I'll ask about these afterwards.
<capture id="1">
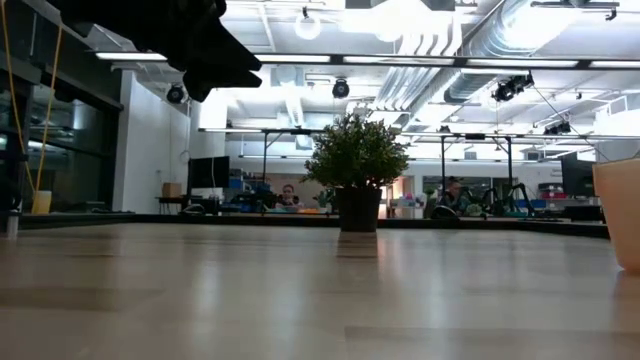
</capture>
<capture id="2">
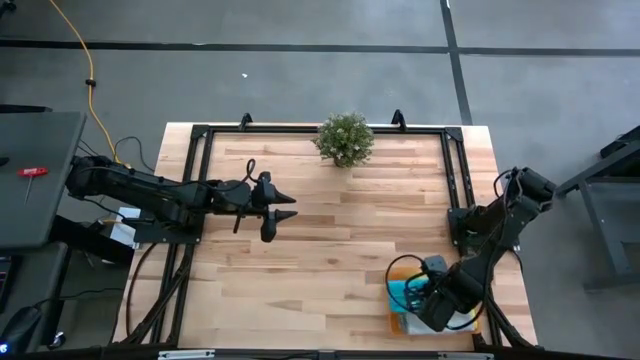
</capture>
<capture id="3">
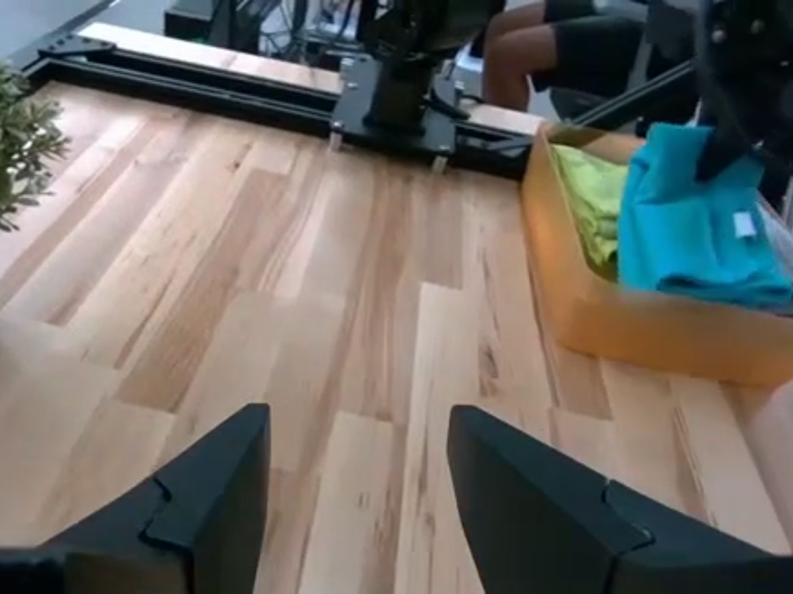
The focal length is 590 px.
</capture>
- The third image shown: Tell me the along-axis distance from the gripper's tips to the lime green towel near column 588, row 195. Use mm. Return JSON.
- {"result_mm": 370}
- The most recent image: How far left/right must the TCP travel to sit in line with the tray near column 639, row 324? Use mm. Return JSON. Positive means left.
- {"left_mm": -209}
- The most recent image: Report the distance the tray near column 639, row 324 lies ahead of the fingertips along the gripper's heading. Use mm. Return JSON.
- {"result_mm": 281}
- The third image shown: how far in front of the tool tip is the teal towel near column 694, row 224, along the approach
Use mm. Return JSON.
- {"result_mm": 282}
